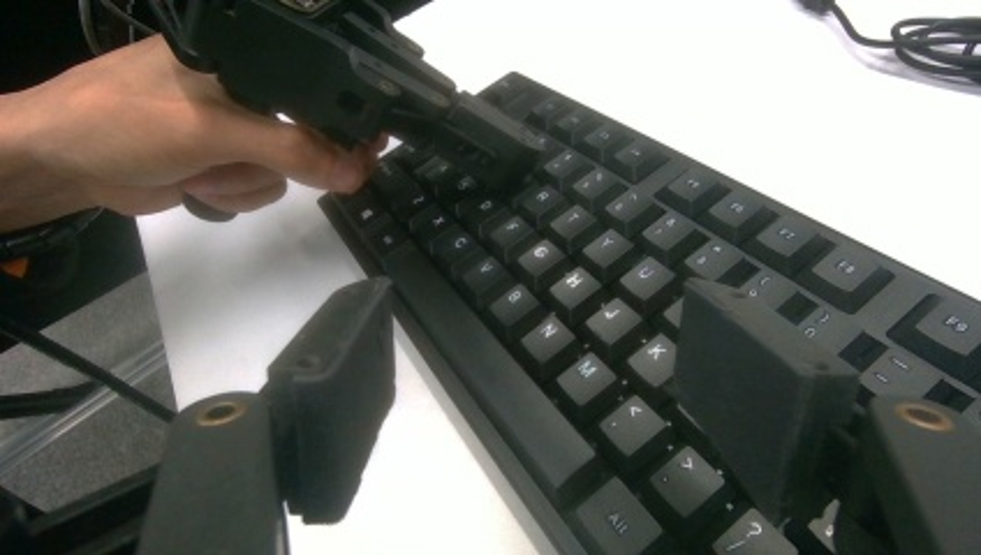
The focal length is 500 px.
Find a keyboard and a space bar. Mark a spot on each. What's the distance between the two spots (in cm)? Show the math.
Keyboard: at (540, 271), depth ≈ 17.8 cm
Space bar: at (556, 456), depth ≈ 13.8 cm
Gap in the image plane ≈ 5.1 cm
Depth gap = 17.8 − 13.8 = 4.0 cm
Distance = √(gap in the image plane² + depth gap²) = √(5.1² + 4.0²) = 6.5 cm
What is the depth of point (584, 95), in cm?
27.8
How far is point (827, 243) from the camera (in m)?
0.15
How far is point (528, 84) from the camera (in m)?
0.26
